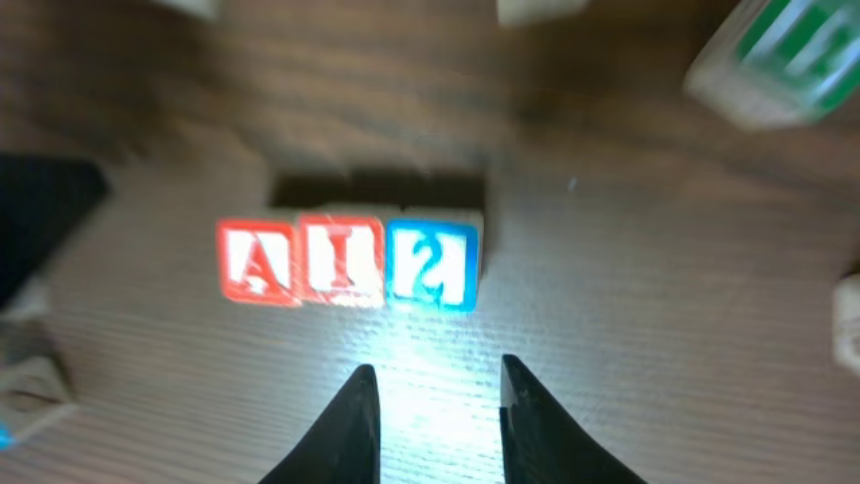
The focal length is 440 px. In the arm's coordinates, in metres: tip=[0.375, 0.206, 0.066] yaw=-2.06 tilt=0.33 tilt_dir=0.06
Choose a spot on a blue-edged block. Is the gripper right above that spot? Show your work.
Blue-edged block: pixel (432, 246)
Going straight down, the gripper lands at: (451, 326)
Gap right in the picture ≈ -0.007 m
Gap up in the picture ≈ 0.026 m
Picture right, in the arm's axes = (cos(yaw), sin(yaw)) = (cos(-2.06), sin(-2.06)) = (-0.470, -0.883)
Picture up, in the arm's axes = (-sin(yaw), cos(yaw)) = (0.883, -0.470)
Move = gap right × picture right + gap up × picture up = -0.007 × (-0.470, -0.883) + 0.026 × (0.883, -0.470) = (0.026, -0.006) m
Target = tip + move = (0.375, 0.206) + (0.026, -0.006) = (0.401, 0.200) m
Distance to move = √(0.026² + (-0.006)²) = 0.027 m
Lined up (within 0.02 m)? 0.027 ≥ 0.02, so no
